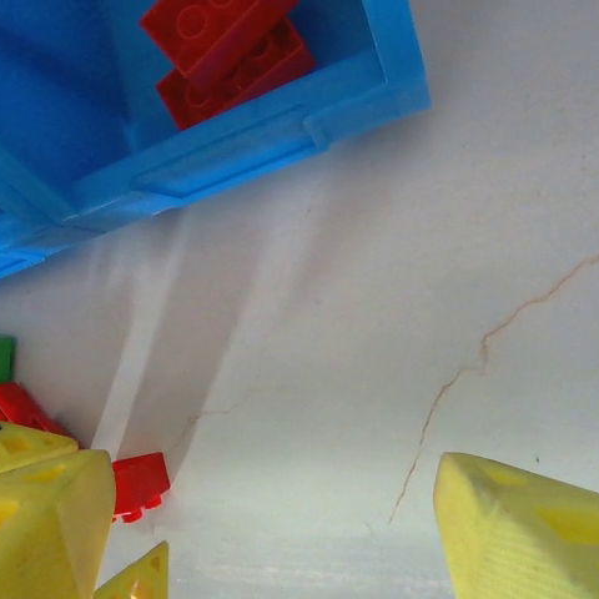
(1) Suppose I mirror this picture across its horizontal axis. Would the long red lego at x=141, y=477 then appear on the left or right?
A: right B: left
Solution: B: left
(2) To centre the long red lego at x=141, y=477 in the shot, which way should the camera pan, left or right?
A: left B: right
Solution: A: left
